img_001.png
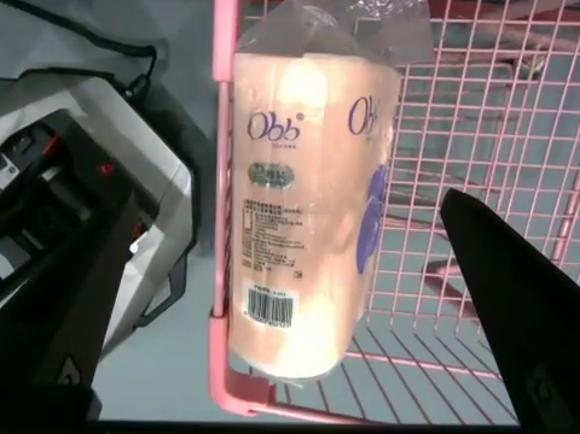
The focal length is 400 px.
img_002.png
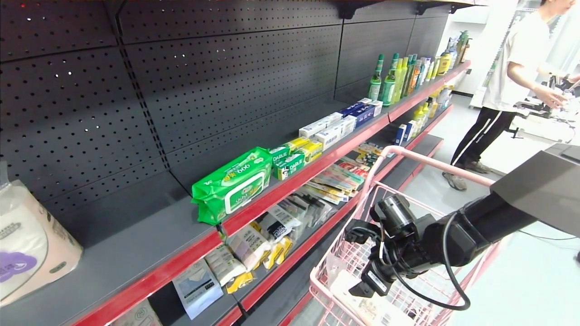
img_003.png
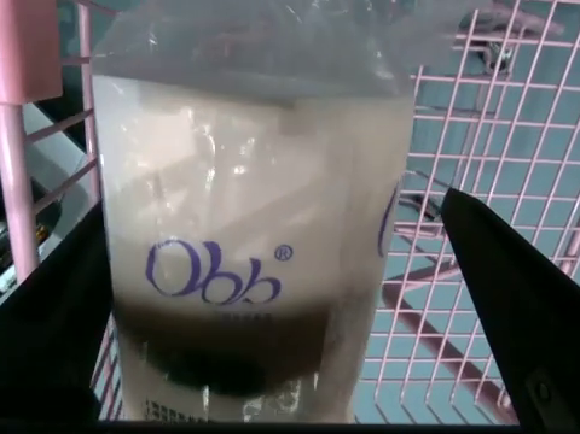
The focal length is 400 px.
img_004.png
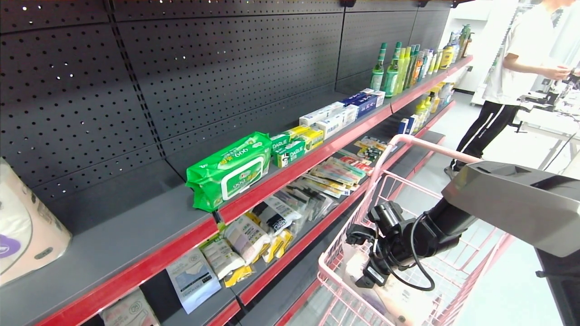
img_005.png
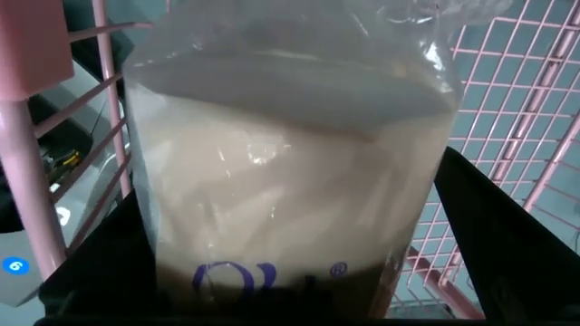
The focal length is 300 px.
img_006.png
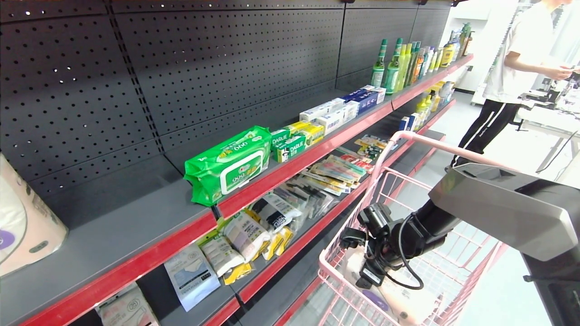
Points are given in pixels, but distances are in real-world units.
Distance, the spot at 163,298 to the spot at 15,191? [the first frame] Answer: ~378mm
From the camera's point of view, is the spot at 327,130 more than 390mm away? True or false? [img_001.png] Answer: false
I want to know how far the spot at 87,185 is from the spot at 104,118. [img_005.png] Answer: ~146mm
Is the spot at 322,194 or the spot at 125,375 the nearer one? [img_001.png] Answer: the spot at 322,194
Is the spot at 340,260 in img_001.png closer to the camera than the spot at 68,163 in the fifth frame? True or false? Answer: true
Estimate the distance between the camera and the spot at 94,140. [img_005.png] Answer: ~569mm
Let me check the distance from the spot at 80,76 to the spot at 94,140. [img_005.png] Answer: ~120mm
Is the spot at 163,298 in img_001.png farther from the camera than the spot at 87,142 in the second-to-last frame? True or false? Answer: true
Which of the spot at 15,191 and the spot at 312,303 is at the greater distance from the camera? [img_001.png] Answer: the spot at 15,191
